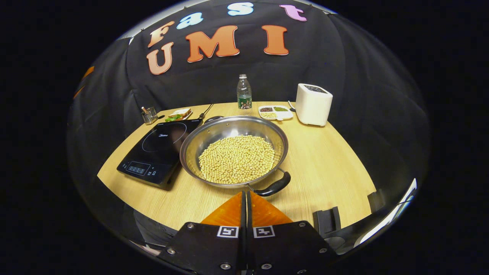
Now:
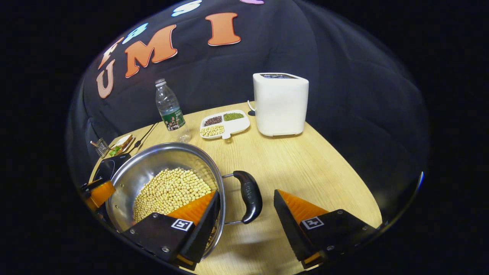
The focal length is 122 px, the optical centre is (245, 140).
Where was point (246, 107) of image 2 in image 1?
[287, 105]
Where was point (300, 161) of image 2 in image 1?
[321, 138]
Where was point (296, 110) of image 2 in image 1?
[323, 111]
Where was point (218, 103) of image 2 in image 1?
[266, 98]
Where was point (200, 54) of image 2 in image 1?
[256, 58]
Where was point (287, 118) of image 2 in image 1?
[317, 115]
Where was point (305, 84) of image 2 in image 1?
[331, 97]
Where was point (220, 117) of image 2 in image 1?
[271, 108]
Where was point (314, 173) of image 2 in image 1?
[328, 145]
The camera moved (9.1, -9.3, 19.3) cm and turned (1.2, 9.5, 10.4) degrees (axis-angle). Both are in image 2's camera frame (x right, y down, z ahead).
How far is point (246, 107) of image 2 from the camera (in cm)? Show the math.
In image 1: (287, 105)
Lens distortion: too large to triangulate
Estimated depth ~ 51.8 cm
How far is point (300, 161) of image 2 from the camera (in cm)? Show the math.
In image 1: (321, 138)
Lens distortion: too large to triangulate
Estimated depth ~ 23.3 cm
